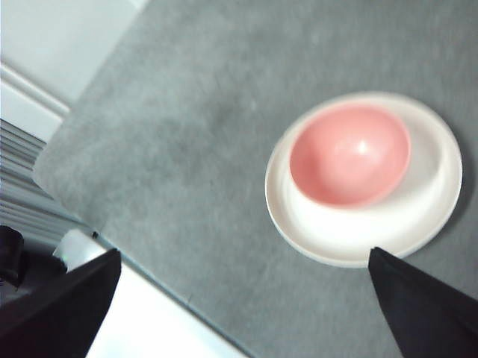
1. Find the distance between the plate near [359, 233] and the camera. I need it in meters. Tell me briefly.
In camera coordinates, the plate near [359, 233] has a depth of 0.353 meters.
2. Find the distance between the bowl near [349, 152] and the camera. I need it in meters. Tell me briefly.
In camera coordinates, the bowl near [349, 152] has a depth of 0.401 meters.
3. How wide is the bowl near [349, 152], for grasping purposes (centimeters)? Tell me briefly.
The width across the bowl near [349, 152] works out to 11.9 centimeters.
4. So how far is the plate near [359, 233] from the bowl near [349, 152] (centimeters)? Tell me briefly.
The distance from the plate near [359, 233] to the bowl near [349, 152] is 10.0 centimeters.
